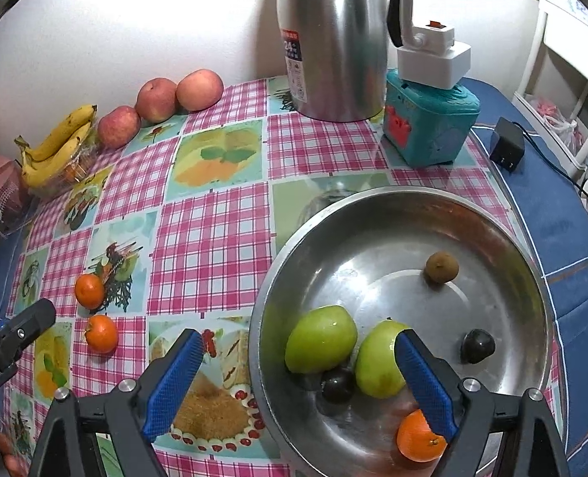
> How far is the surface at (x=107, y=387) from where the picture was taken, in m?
0.166 m
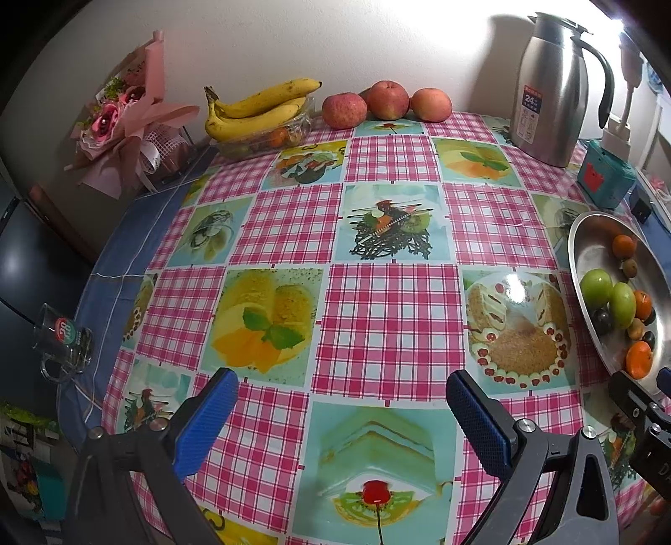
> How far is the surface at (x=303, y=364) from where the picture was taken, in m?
0.207 m
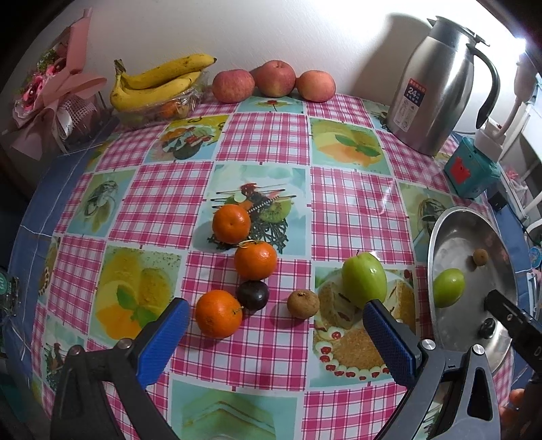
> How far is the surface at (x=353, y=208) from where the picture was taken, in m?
0.221 m
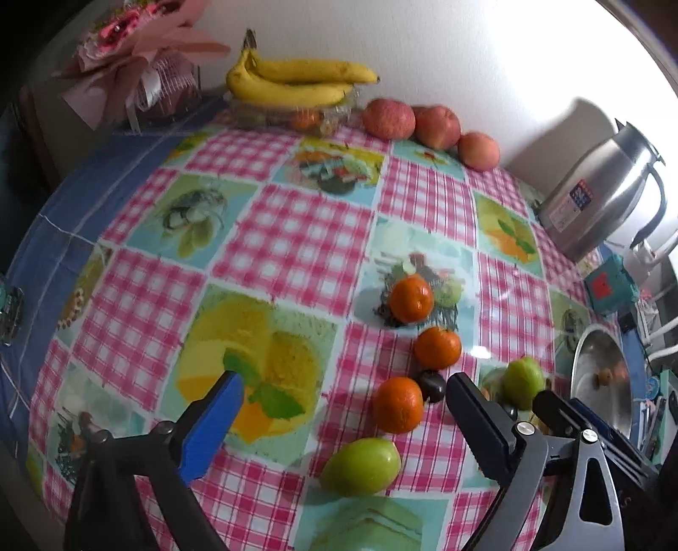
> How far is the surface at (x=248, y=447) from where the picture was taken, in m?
0.149 m
